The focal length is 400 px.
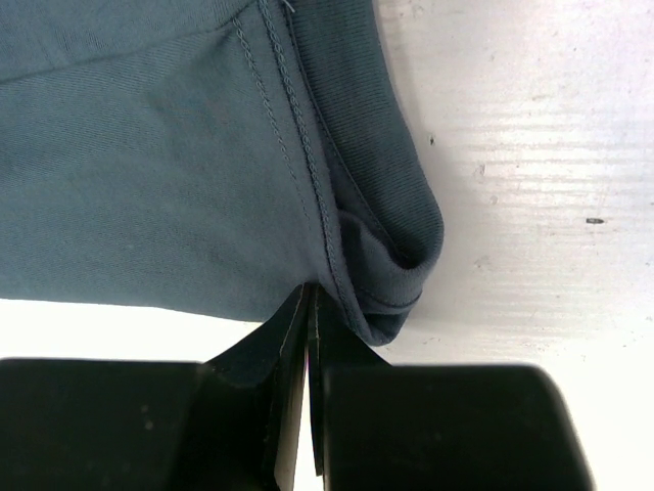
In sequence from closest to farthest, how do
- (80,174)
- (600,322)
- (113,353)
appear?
(600,322) < (80,174) < (113,353)

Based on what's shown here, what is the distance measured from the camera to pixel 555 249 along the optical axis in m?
0.117

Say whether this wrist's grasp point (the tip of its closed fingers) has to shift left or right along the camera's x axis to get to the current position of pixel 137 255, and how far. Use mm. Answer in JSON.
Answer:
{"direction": "left", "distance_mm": 69}

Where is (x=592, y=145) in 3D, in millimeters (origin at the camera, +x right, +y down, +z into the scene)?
(68, -27, 102)

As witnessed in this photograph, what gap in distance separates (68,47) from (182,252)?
0.075m

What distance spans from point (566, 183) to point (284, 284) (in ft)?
0.309

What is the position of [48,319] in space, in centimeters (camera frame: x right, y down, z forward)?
(-14.0, 3.4, 19.9)

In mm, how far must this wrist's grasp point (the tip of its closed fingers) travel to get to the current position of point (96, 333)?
119

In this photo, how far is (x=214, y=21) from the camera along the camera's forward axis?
109 millimetres

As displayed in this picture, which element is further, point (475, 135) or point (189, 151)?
point (189, 151)

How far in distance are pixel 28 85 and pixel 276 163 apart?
9.2 centimetres

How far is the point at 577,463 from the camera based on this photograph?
1.21 inches

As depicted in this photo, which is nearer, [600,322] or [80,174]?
[600,322]

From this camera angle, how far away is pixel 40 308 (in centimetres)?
19.6

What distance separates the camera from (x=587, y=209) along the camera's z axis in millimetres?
109

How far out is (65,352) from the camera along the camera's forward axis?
0.211m

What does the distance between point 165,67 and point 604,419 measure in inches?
7.56

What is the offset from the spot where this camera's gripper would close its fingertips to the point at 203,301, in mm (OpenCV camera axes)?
(-43, 3, 10)

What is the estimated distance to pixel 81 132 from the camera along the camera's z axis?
0.139 metres

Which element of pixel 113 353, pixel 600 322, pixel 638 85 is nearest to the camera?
pixel 638 85

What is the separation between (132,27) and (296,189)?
0.067 meters

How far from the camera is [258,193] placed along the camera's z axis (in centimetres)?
13.2

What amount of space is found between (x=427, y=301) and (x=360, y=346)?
0.054 m

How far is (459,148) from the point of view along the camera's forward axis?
4.34 inches

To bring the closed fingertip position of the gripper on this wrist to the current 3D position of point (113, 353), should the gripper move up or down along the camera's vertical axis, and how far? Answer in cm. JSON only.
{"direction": "down", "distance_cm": 3.5}

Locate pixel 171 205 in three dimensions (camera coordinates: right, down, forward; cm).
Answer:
(-5.7, -1.7, 14.4)

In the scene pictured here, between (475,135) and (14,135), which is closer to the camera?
(475,135)
